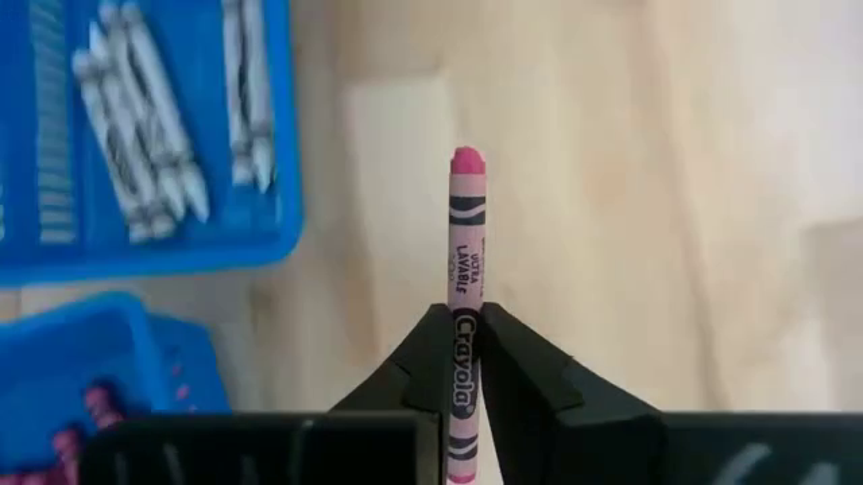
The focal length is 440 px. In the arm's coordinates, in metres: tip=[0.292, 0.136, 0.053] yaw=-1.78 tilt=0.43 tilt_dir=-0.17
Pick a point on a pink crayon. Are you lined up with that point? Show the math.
Pink crayon: pixel (464, 256)
Going straight down, the gripper lands at: (458, 303)
Offset right in the picture ≈ -0.002 m
Offset up in the picture ≈ 0.015 m
Picture right, in the arm's axes = (cos(yaw), sin(yaw)) = (cos(-1.78), sin(-1.78)) = (-0.208, -0.978)
Picture up, in the arm's axes = (-sin(yaw), cos(yaw)) = (0.978, -0.208)
Move = offset right × picture right + offset up × picture up = -0.002 × (-0.208, -0.978) + 0.015 × (0.978, -0.208) = (0.015, -0.001) m
Goal = tip + move = (0.292, 0.136) + (0.015, -0.001) = (0.307, 0.135) m
Distance to move = √(0.015² + (-0.001)²) = 0.015 m
Lined up (within 0.02 m)? 0.015 < 0.02, so yes
